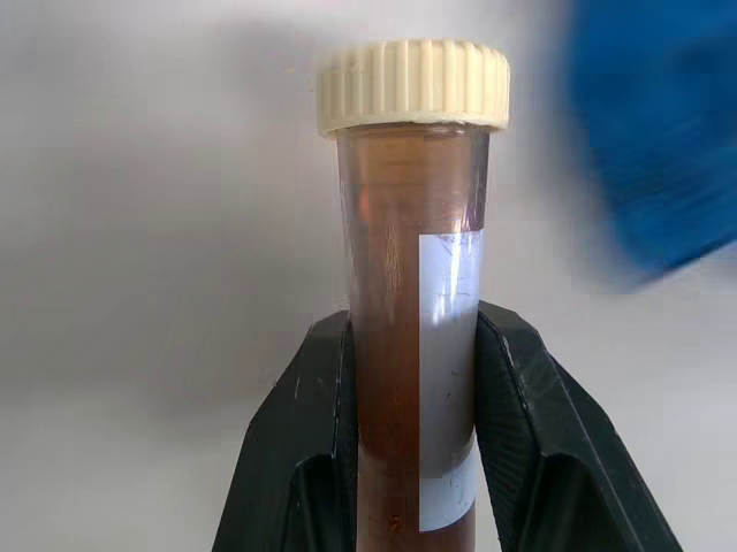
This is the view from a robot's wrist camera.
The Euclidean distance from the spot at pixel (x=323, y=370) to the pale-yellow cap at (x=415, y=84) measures 4.6 centimeters.
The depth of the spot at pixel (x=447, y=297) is 7.5 centimeters.
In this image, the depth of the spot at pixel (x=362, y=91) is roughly 6.9 centimeters.
